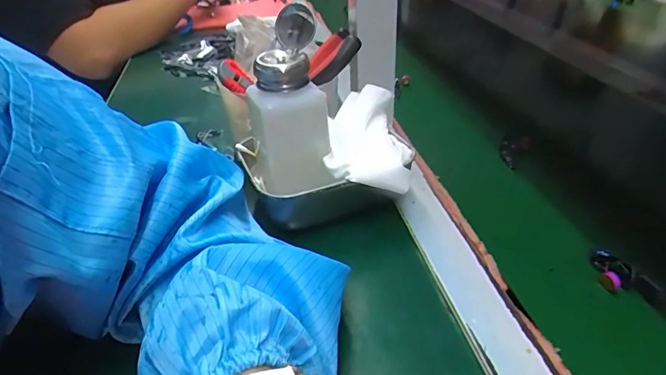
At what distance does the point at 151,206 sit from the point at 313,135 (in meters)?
0.140

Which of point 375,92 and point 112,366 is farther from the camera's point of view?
point 375,92

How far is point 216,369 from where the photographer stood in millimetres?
198

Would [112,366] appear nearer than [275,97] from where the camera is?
Yes

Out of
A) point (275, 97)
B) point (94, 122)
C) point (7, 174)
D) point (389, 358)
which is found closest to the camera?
point (7, 174)

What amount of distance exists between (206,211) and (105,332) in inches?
3.90

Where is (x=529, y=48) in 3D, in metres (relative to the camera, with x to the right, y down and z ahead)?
(0.541, -0.383, 1.253)

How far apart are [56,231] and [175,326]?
0.066 metres

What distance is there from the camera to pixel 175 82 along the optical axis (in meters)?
0.671

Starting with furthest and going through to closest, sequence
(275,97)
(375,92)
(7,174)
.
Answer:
(375,92)
(275,97)
(7,174)

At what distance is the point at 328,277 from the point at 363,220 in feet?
0.412

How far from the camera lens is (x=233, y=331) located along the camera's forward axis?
0.206m

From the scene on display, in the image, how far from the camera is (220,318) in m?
0.206

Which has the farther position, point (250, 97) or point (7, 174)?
point (250, 97)

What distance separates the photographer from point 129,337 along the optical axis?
0.276 metres

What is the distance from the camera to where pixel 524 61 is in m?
1.276

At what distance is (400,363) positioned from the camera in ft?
0.865

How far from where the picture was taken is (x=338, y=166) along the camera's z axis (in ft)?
1.156

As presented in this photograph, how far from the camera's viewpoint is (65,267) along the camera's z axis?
19.8 centimetres

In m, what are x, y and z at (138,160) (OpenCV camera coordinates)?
(-0.100, -0.014, 0.235)

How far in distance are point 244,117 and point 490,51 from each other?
120.6cm

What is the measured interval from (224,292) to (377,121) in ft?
0.775

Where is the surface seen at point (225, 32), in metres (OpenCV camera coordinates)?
(-0.191, -0.276, 0.811)
